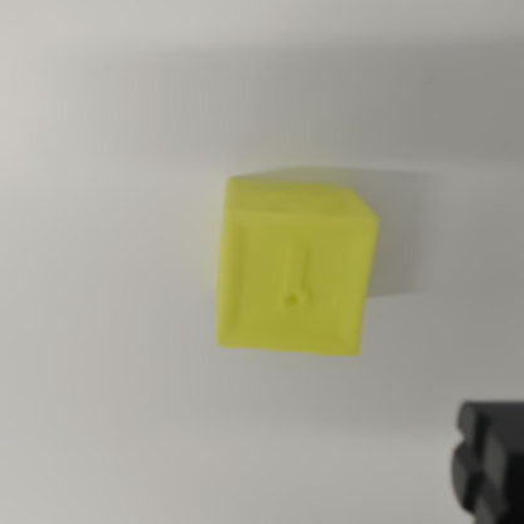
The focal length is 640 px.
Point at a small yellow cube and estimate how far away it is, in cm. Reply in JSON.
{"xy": [296, 255], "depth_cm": 23.3}
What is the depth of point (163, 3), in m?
0.254
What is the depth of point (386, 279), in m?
0.288
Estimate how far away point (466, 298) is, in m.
0.290
